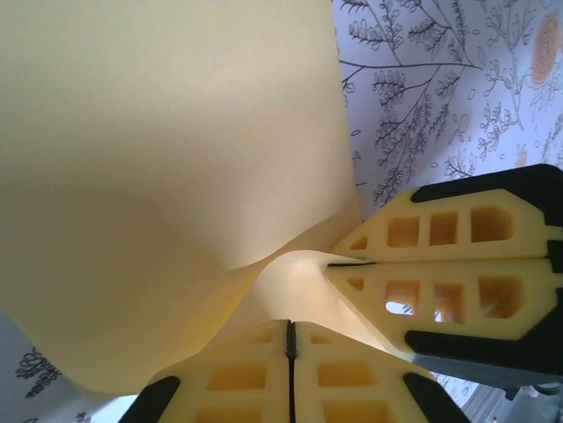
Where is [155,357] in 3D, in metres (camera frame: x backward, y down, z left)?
(-0.090, 0.038, 0.034)

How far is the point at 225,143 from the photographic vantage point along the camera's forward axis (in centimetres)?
8.8

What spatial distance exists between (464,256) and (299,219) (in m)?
0.05

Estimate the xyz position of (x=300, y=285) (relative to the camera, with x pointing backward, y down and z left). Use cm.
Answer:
(-11.7, 2.5, -0.5)

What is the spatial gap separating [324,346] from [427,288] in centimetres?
3.7

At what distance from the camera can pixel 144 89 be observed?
0.238ft

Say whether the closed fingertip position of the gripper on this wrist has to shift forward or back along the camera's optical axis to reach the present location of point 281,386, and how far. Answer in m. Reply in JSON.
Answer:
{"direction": "back", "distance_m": 0.033}

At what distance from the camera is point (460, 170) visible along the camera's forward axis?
172 millimetres

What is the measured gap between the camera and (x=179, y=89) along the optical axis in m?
0.08

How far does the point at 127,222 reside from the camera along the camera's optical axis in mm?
77

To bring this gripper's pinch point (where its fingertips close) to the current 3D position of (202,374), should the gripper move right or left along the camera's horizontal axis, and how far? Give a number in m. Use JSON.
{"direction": "left", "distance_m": 0.017}

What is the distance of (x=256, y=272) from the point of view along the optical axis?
0.343 ft

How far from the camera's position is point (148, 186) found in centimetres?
7.8

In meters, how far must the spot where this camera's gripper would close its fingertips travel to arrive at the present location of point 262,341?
0.02

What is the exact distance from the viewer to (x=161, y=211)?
82 millimetres

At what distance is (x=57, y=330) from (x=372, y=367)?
6.7 centimetres

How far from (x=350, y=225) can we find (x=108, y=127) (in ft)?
0.28

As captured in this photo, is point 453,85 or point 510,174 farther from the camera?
point 453,85

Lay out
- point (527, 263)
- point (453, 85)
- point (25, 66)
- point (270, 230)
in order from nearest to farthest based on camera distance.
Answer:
1. point (25, 66)
2. point (527, 263)
3. point (270, 230)
4. point (453, 85)

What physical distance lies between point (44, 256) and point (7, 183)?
0.051ft

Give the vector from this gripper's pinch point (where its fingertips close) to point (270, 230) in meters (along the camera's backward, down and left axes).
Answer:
(-0.010, -0.029, 0.006)

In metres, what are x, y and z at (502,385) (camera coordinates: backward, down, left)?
(-0.094, 0.048, -0.061)

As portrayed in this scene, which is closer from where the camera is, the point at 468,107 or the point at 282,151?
the point at 282,151

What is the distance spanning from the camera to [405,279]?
0.10m

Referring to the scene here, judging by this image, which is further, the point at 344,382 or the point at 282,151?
the point at 282,151

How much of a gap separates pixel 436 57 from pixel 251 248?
0.11 meters

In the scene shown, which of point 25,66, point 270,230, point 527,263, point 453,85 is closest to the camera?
point 25,66
